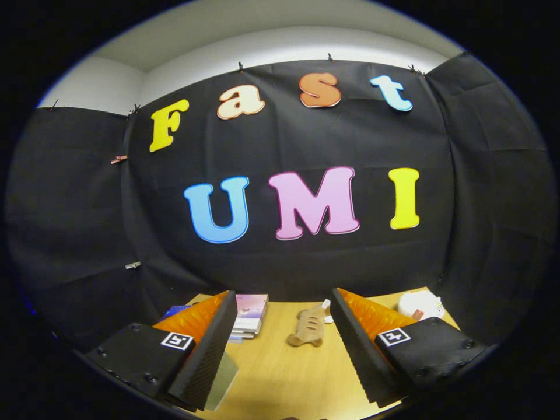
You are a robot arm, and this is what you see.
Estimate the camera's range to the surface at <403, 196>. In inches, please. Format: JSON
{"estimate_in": 28.7}

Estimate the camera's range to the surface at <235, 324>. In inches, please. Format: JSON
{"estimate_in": 20.3}

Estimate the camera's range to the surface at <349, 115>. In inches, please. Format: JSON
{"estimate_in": 28.7}

